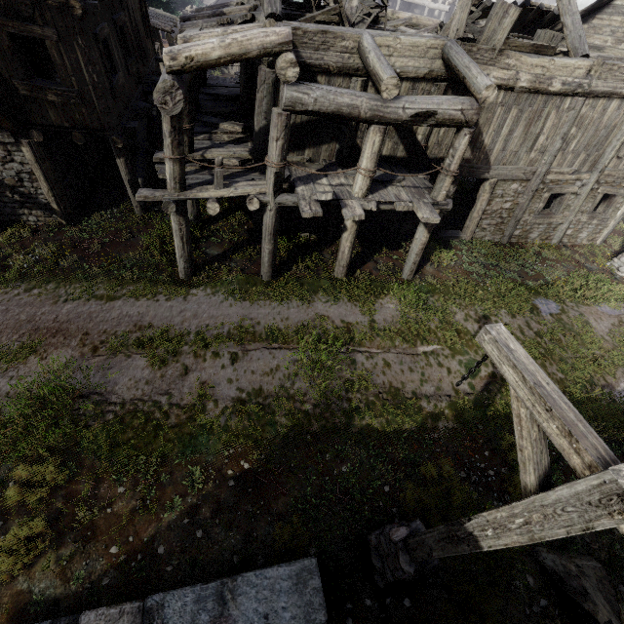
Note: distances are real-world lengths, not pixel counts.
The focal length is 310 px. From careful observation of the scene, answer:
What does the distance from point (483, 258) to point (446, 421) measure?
7.38 metres

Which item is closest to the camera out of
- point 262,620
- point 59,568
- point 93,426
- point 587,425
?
point 587,425

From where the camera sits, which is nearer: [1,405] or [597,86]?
[1,405]

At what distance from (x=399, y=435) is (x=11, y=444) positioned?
7596 millimetres

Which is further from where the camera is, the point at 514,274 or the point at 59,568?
the point at 514,274

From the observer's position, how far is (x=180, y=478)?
5879 millimetres

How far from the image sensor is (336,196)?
812cm

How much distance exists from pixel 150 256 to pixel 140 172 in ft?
12.5

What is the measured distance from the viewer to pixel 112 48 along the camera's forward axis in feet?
30.6

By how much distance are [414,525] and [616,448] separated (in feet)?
20.2

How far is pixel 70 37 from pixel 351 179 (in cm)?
765

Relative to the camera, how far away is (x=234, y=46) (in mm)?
5988

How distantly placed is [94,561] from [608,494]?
677cm

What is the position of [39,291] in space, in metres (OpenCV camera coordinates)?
(-7.27, -0.56, 8.33)

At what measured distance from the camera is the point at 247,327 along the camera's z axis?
318 inches

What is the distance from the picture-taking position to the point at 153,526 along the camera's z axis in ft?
17.6

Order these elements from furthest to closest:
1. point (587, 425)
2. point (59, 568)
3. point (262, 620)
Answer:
point (59, 568)
point (262, 620)
point (587, 425)

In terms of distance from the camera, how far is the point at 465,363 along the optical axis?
8.25 m

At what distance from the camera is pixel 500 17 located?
322 inches

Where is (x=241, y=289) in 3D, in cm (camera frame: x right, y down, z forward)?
(-204, -66, 899)

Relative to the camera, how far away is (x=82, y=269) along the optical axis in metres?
9.08

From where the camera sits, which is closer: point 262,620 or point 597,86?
point 262,620

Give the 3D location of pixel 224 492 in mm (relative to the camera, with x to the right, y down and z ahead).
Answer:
(-1621, 3360, 5797)
